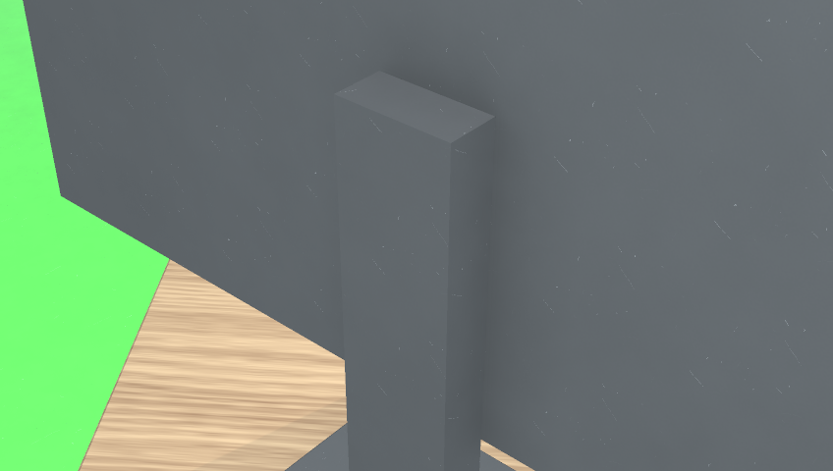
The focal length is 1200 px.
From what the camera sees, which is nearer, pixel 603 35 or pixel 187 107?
pixel 603 35

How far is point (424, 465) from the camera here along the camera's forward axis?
0.505 m

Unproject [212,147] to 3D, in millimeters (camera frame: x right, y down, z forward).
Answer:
(-94, -40, 555)

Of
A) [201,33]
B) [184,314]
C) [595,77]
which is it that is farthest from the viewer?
[184,314]

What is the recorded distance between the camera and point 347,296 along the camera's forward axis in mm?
489

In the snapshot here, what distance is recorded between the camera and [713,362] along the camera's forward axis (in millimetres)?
411

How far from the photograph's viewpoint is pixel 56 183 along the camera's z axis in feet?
6.826

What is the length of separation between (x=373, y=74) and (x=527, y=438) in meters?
0.162

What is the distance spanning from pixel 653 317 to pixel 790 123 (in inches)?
3.77

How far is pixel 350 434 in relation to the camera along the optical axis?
534 millimetres

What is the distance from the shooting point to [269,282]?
0.572m

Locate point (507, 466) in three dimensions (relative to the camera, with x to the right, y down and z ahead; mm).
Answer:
(50, 126, 658)

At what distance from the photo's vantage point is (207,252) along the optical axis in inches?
23.55

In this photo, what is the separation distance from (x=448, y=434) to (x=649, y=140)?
0.163 metres

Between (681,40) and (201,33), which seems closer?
(681,40)

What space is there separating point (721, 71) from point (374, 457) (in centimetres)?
25.0

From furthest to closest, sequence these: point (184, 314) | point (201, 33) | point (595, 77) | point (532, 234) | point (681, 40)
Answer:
point (184, 314) → point (201, 33) → point (532, 234) → point (595, 77) → point (681, 40)

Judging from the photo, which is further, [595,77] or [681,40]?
[595,77]

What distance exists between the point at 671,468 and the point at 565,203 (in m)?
0.109

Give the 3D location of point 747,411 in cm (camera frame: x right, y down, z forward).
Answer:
(11.3, 6.0, 41.0)

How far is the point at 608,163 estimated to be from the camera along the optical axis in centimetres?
40.3

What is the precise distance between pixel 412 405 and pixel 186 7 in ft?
0.646

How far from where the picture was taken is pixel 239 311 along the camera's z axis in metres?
0.787
